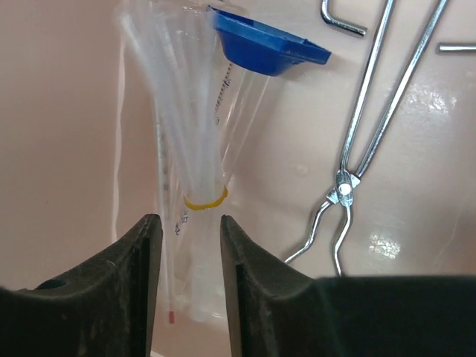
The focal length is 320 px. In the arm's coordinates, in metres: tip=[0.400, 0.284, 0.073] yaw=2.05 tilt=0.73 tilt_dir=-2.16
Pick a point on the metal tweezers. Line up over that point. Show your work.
Metal tweezers: pixel (340, 196)
Going straight down, the gripper lands at: (224, 194)
Offset right in the picture ≈ 0.064 m
Offset up in the picture ≈ 0.005 m
Picture right, in the arm's axes = (cos(yaw), sin(yaw)) = (cos(2.05), sin(2.05)) = (-0.461, 0.887)
Picture up, in the arm's axes = (-sin(yaw), cos(yaw)) = (-0.887, -0.461)
Move = offset right × picture right + offset up × picture up = 0.064 × (-0.461, 0.887) + 0.005 × (-0.887, -0.461) = (-0.034, 0.054) m
New position = tip + move = (0.400, 0.284) + (-0.034, 0.054) = (0.366, 0.338) m
Length of the move = √((-0.034)² + 0.054²) = 0.064 m
Lined up before the move (within 0.02 m)? 0.064 ≥ 0.02, so no
